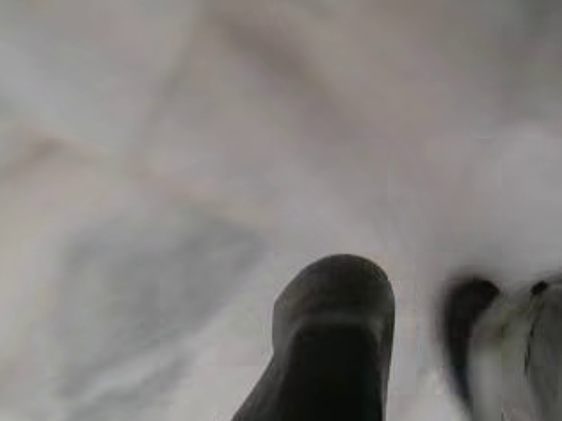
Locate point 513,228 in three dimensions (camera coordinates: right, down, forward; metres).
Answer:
(0.196, 0.015, 0.592)

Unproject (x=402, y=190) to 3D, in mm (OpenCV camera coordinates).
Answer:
(104, -17, 612)

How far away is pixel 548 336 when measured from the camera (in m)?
0.09

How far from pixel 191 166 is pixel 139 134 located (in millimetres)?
55

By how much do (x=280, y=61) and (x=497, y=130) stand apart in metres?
0.20

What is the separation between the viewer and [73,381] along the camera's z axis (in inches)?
26.75

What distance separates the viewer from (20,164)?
69.6 centimetres

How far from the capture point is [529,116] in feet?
1.94

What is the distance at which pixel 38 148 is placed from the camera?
692 mm

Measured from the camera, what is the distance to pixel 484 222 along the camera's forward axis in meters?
0.60

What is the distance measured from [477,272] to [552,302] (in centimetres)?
52.6

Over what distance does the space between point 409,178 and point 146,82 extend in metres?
0.25

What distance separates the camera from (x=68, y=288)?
679 millimetres

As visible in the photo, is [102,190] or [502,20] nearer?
[502,20]

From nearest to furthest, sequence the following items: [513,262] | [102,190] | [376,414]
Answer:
[376,414] < [513,262] < [102,190]

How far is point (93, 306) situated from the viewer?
0.67 meters

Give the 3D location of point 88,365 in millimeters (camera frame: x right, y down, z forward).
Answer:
(-169, 138, 676)

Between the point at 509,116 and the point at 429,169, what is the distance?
8.1cm

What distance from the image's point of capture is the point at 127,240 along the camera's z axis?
26.24 inches

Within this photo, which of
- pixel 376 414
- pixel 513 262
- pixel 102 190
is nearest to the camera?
pixel 376 414

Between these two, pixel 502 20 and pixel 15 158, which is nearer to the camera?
pixel 502 20

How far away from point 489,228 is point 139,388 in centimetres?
34.0
